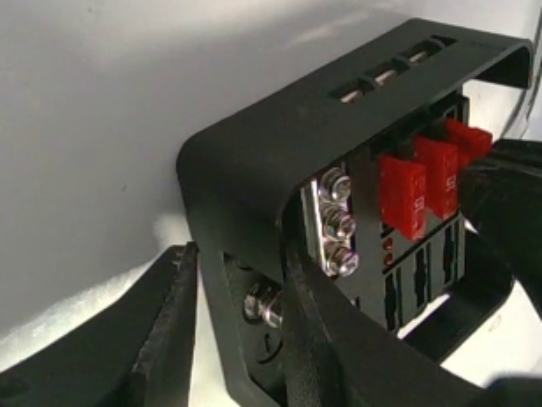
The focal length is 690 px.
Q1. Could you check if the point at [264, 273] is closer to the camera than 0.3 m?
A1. Yep

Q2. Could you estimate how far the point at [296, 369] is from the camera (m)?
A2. 0.115 m

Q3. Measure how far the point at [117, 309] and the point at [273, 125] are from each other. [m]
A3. 0.058 m

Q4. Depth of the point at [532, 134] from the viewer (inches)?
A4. 9.8 in

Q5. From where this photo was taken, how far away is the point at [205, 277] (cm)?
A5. 16.3 cm

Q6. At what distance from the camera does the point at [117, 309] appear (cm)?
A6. 10.4 cm

